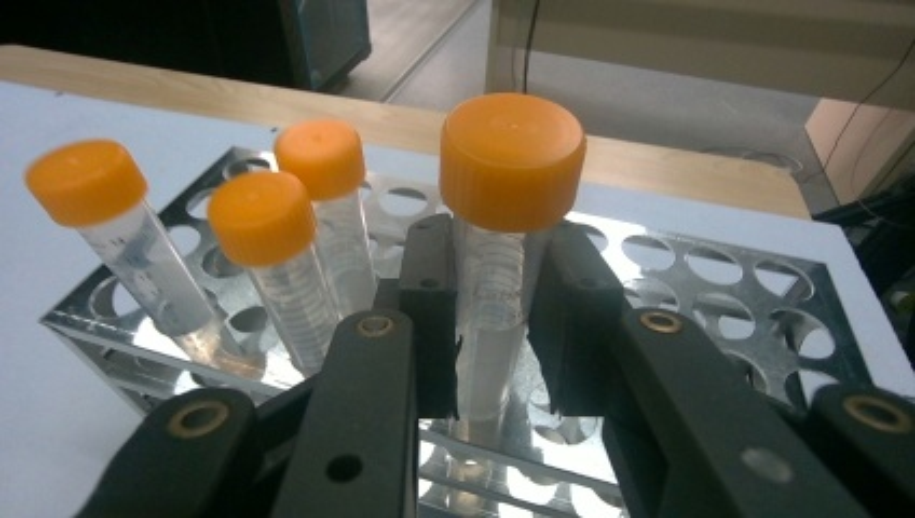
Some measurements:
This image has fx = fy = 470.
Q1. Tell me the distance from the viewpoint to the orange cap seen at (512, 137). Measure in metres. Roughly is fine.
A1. 0.06m

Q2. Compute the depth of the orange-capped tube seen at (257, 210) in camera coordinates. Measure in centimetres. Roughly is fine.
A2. 10cm

